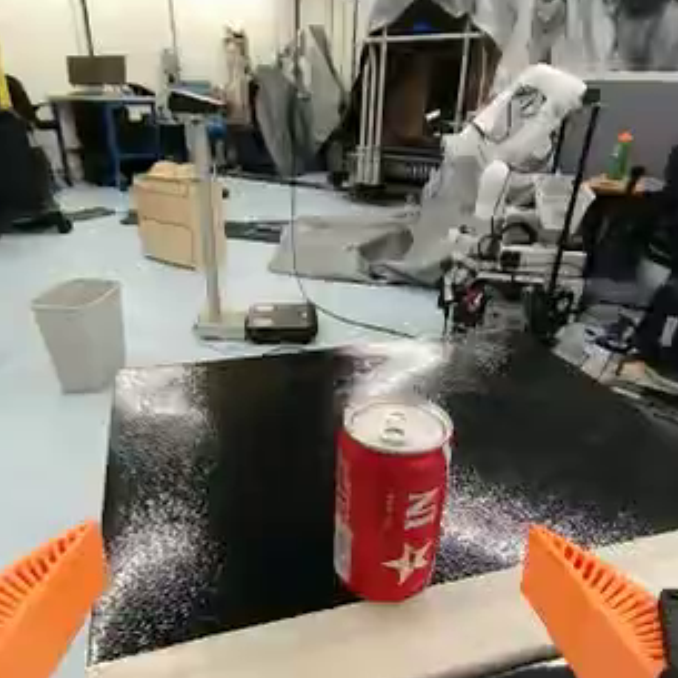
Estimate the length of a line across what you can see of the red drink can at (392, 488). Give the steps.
Physical size ≈ 11.2 cm
Endpoints: (390, 601), (395, 399)
Size in the image = √((395 − 390)² + (601 − 399)²) = 202 px
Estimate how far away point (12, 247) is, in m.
4.151
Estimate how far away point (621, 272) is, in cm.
292.3
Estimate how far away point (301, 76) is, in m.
7.375
